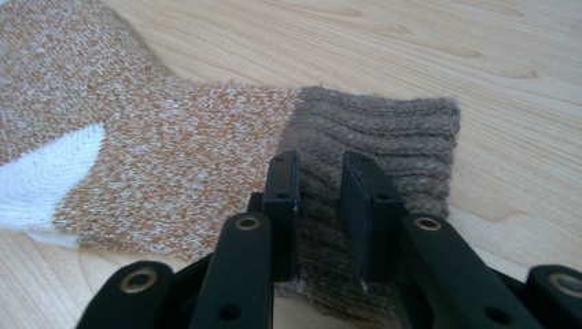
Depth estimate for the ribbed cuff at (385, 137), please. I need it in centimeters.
Maybe 12.8 centimeters.
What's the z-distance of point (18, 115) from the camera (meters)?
Point (18, 115) sits about 0.168 meters away.
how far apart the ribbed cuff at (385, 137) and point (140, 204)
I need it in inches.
About 4.1 inches, straight-line.
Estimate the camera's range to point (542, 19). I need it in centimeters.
It's 20.5 centimeters away.
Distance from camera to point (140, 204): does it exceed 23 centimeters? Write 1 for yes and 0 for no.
0
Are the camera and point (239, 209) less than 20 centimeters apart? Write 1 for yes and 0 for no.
1
